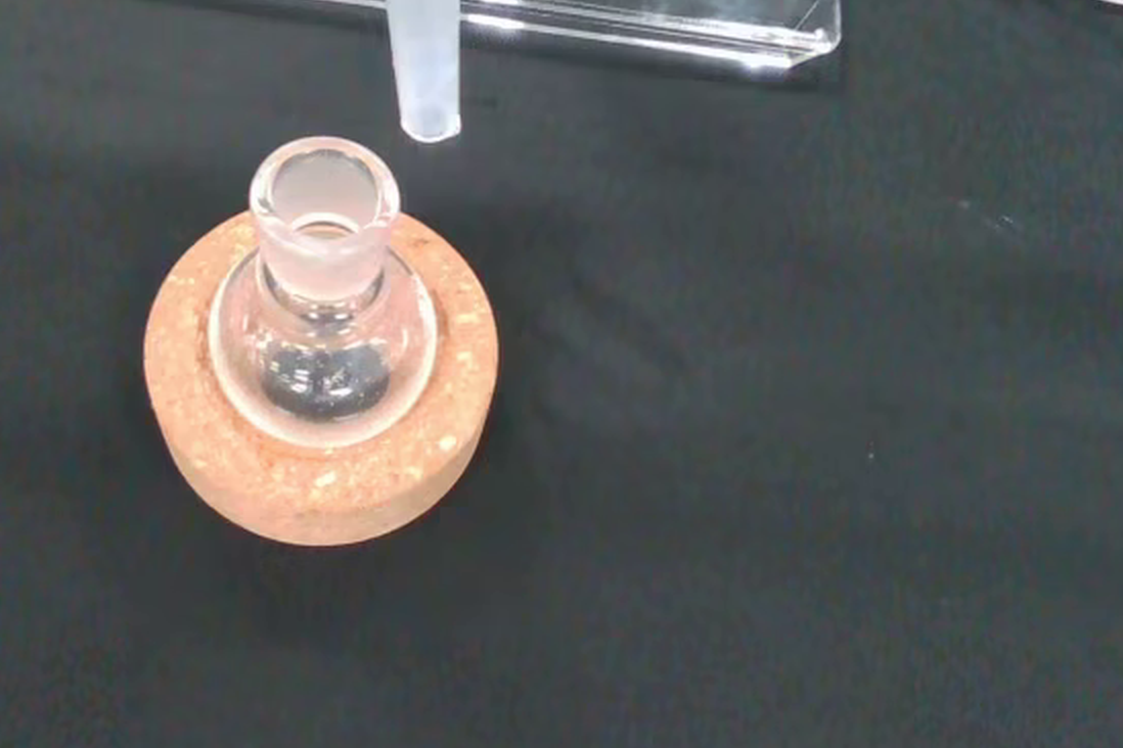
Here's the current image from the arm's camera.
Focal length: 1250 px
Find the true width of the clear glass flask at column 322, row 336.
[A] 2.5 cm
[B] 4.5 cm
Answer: [B] 4.5 cm
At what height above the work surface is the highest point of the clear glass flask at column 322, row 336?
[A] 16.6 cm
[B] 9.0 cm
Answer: [B] 9.0 cm
